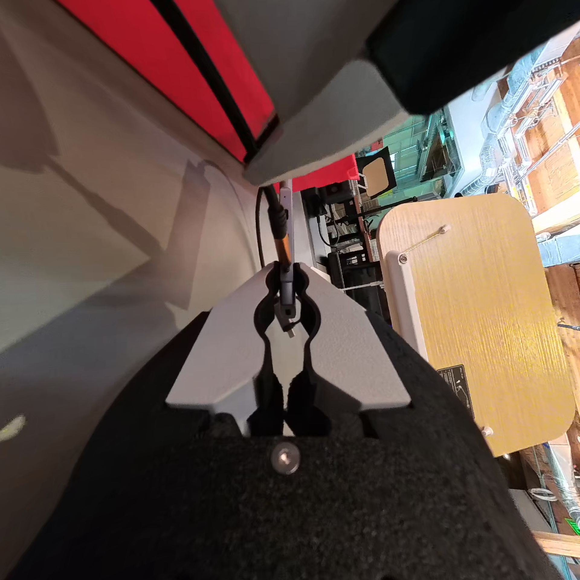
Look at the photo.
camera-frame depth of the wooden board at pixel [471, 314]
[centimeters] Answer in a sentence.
From the lens, the wooden board at pixel [471, 314] is about 32.4 cm away.

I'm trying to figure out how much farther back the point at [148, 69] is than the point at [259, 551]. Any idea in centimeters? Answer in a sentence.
From the camera, the point at [148, 69] is more distant than the point at [259, 551] by 10.4 cm.

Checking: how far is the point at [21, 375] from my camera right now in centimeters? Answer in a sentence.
Looking through the camera, the point at [21, 375] is about 7.8 cm away.

